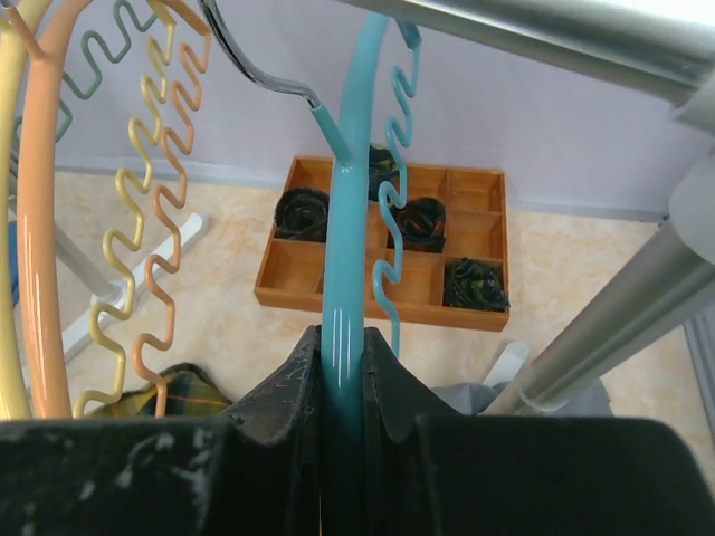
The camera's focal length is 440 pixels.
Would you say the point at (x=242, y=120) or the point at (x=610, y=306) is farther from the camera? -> The point at (x=242, y=120)
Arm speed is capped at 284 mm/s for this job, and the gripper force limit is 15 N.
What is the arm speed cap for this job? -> The arm speed is capped at 284 mm/s.
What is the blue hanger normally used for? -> Hanging up clothes
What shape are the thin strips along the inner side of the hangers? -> Wavy, like a zigzag
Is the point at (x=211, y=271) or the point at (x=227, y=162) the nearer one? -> The point at (x=211, y=271)
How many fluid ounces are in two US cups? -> Two US cups hold 16 US fluid ounces.
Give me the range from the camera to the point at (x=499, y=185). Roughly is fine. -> 28 inches
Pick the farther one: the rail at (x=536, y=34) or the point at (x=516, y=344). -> The point at (x=516, y=344)
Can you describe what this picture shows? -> A gripper is at a blue hanger on a metal rack, with yellow and orange hangers to the left and a divided wooden box holding dark rolled items on the floor behind.
